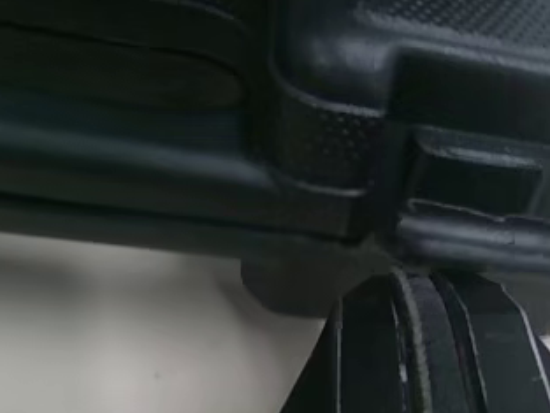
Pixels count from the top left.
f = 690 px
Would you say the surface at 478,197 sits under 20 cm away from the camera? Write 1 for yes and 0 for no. 1
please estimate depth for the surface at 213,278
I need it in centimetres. 11.5
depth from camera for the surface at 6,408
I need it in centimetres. 10.2
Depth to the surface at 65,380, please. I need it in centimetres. 10.5
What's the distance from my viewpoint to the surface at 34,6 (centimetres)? 8.5
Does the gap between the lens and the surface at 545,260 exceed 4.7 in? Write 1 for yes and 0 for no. 0
